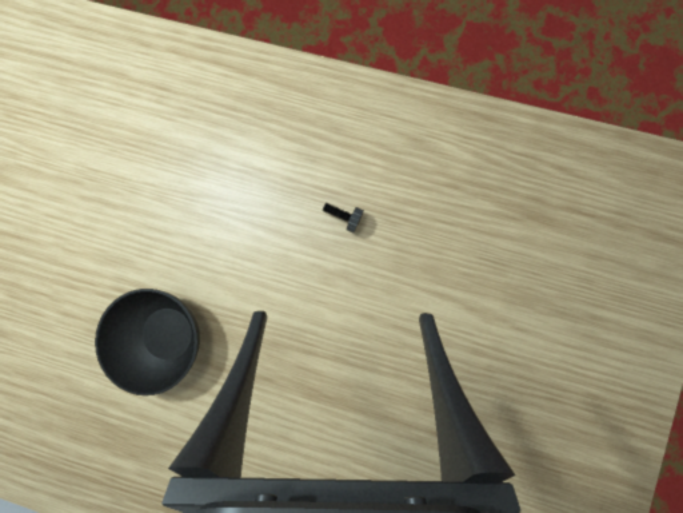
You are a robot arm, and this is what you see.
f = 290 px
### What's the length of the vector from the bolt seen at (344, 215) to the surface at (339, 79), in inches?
6.7 in

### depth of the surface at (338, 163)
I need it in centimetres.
34.8 cm

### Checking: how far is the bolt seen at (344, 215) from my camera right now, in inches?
12.9 in

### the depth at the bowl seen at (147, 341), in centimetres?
35.0 cm

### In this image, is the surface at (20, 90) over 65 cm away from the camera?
no

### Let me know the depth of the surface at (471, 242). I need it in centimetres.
33.6 cm

